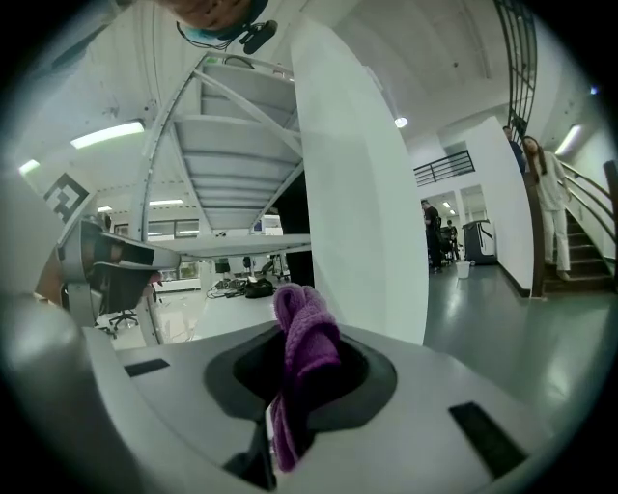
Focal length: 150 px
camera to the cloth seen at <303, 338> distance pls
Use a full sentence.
The estimated depth of the cloth seen at <303, 338> from the camera is 0.073 m.
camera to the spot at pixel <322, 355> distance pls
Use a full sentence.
The estimated depth of the spot at pixel <322, 355> from the camera is 0.066 m.
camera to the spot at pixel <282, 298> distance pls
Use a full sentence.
The estimated depth of the spot at pixel <282, 298> from the camera is 0.095 m.
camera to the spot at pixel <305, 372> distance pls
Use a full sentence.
The estimated depth of the spot at pixel <305, 372> from the camera is 0.062 m.
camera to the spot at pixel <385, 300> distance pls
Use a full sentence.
The estimated depth of the spot at pixel <385, 300> from the camera is 0.221 m.
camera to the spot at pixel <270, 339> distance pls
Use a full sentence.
The estimated depth of the spot at pixel <270, 339> from the camera is 0.076 m.
